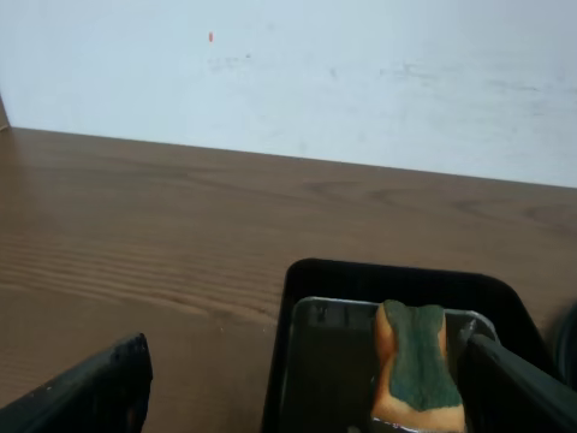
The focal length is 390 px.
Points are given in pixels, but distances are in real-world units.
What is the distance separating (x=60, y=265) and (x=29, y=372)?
0.393ft

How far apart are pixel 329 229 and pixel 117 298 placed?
228 millimetres

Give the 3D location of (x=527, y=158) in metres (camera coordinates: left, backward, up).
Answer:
(-0.355, -0.561, 0.087)

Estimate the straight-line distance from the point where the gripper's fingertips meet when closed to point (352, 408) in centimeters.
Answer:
18.9

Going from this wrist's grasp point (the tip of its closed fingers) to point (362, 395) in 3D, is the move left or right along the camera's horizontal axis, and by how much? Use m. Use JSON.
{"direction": "right", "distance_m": 0.047}

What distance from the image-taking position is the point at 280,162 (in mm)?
593

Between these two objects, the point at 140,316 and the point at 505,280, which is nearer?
the point at 140,316

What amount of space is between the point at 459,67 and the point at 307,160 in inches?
9.82

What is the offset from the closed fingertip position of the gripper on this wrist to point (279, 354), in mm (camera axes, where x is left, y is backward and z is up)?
(9, -172, -60)

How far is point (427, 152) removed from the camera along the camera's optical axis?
58.0cm

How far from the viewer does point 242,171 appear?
0.56m

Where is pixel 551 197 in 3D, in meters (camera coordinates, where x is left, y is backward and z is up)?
(-0.382, -0.546, 0.027)

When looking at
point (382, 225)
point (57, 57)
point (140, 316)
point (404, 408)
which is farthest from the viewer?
point (57, 57)

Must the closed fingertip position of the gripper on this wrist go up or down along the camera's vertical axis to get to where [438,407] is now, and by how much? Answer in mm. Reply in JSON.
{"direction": "down", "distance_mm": 82}

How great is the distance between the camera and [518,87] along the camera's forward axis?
1.686ft

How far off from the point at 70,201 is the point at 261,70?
30.1 cm

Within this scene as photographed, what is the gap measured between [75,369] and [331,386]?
8.80 inches

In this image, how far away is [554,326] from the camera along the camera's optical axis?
1.085 ft

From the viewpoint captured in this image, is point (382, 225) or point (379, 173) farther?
point (379, 173)

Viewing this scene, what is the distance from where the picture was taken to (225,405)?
0.847 ft

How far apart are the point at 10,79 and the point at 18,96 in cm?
2.6

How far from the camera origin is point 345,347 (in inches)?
11.72

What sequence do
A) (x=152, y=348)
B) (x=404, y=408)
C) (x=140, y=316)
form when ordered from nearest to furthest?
(x=404, y=408) < (x=152, y=348) < (x=140, y=316)

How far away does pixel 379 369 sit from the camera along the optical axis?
279mm

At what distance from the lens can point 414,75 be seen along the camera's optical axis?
1.726 feet

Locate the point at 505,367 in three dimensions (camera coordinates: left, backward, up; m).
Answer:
(-0.042, -0.074, -0.029)
